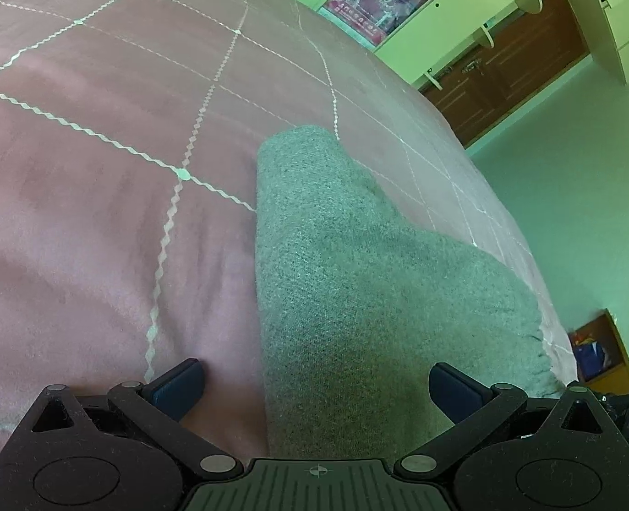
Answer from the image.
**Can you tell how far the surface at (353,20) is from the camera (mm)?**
1467

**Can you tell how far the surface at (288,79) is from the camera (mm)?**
340

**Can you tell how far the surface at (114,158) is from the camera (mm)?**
136

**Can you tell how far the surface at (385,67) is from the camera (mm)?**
1062

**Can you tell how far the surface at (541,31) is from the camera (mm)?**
1781

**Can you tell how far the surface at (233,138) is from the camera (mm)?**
210

